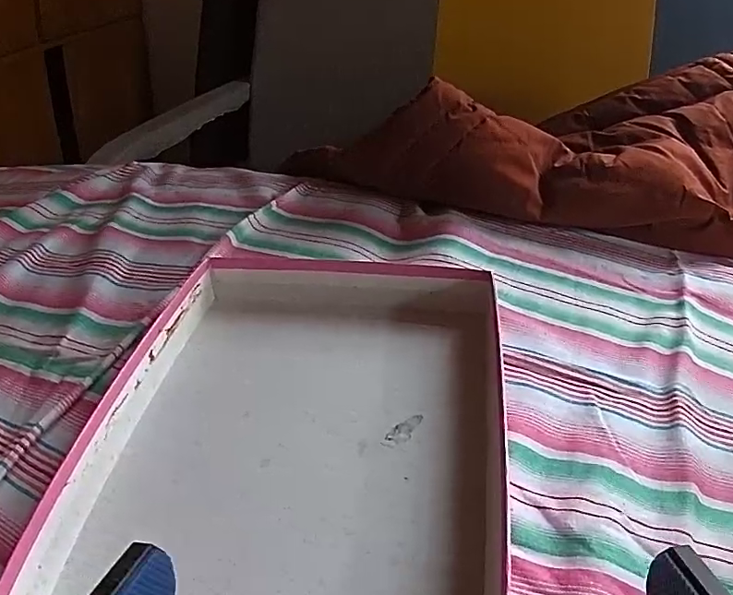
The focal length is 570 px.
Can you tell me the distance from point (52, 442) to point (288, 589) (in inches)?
6.60

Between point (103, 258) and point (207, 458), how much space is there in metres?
0.25

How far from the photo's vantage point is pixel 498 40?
91.6 centimetres

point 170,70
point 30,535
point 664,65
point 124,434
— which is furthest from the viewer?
point 170,70

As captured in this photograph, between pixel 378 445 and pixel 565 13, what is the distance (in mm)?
892

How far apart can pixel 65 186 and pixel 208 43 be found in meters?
0.71

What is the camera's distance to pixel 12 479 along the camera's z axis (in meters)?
0.25

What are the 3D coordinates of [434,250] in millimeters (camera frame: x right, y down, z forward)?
(50, -35, 422)

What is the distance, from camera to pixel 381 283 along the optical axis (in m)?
0.36

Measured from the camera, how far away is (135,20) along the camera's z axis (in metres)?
1.35

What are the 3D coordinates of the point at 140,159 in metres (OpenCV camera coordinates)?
(-0.358, -0.228, 0.838)

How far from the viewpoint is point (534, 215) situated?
45.6 centimetres

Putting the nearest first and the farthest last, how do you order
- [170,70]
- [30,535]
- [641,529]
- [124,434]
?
[30,535], [641,529], [124,434], [170,70]

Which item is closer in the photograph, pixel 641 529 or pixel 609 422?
pixel 641 529

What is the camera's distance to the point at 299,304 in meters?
0.36

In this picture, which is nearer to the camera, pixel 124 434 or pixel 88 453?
pixel 88 453

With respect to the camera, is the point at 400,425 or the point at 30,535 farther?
the point at 400,425

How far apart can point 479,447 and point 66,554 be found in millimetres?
201

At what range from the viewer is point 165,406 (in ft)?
0.96

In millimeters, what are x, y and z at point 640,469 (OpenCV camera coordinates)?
(138, 84, 252)

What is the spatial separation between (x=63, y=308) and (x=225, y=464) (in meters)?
0.22

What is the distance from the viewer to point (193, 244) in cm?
45.5

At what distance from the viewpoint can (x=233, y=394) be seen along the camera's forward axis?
299 millimetres
